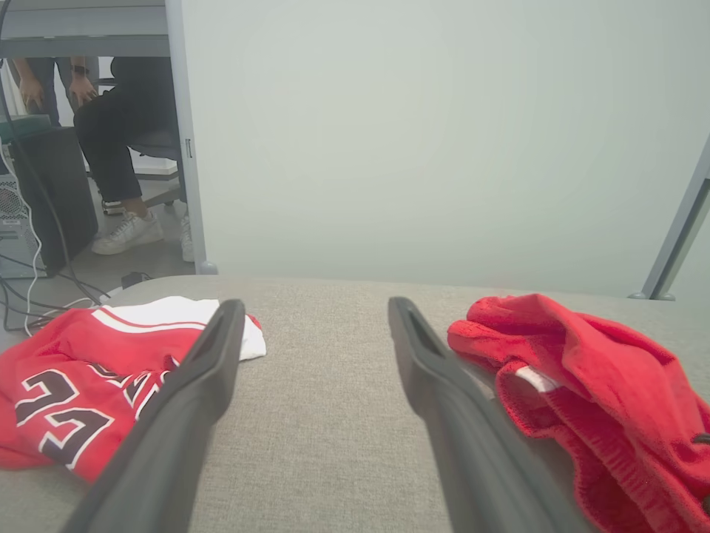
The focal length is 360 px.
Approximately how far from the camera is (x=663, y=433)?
0.599 feet

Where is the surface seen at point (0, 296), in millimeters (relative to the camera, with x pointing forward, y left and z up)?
(1082, 1182, -103)

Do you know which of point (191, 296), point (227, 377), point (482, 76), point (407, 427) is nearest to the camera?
point (227, 377)

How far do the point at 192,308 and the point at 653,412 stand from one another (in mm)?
317

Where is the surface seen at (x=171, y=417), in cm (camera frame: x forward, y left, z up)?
(6.7, 3.5, -2.9)

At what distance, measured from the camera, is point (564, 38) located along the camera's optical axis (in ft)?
1.98

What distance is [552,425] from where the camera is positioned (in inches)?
10.03

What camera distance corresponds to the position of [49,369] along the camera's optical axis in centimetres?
23.0

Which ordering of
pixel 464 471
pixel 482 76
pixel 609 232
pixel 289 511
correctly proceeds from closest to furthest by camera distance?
pixel 464 471 < pixel 289 511 < pixel 482 76 < pixel 609 232

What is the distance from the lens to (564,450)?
0.854 feet

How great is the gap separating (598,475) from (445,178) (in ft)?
1.83

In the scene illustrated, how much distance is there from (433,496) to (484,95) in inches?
24.44

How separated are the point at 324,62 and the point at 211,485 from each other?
24.16 inches

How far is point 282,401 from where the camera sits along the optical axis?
0.28 m

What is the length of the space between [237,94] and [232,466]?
0.60 meters

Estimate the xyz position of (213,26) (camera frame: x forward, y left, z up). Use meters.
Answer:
(0.564, 0.233, 0.397)

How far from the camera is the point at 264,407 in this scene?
0.894 ft

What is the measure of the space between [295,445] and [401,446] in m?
0.07

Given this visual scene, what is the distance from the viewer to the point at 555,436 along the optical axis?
0.821ft

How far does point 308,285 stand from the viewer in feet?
1.54

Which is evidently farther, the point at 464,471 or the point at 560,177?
the point at 560,177

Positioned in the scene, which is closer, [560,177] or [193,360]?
[193,360]

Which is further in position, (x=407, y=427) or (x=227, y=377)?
(x=407, y=427)
